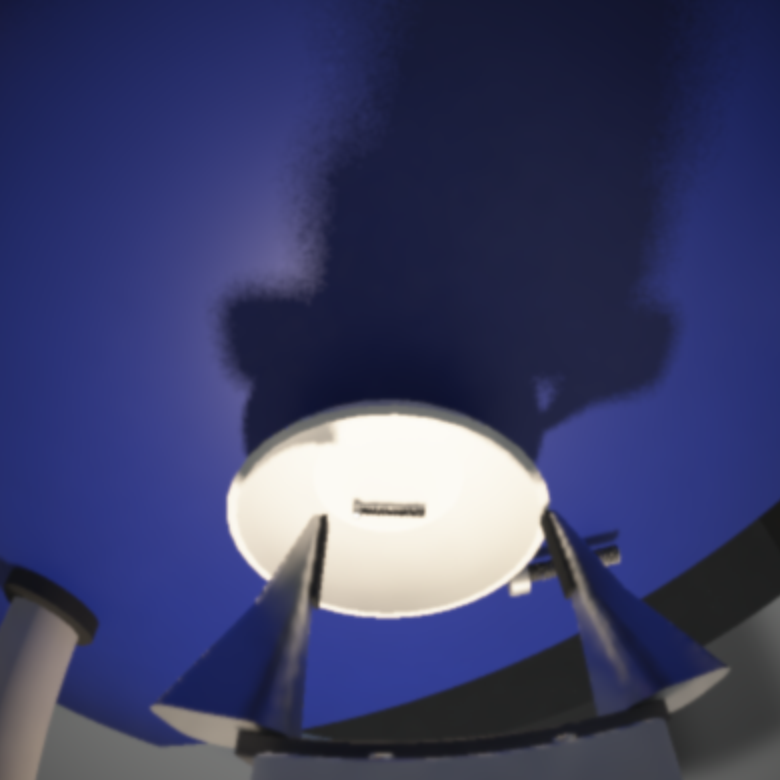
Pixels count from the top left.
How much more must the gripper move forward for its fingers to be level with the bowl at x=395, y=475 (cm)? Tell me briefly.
Something like 2.9 cm.
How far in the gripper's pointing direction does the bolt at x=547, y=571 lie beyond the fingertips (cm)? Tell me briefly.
2.4 cm ahead.
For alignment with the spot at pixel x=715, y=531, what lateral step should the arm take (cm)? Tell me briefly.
Around 17.9 cm to the right.
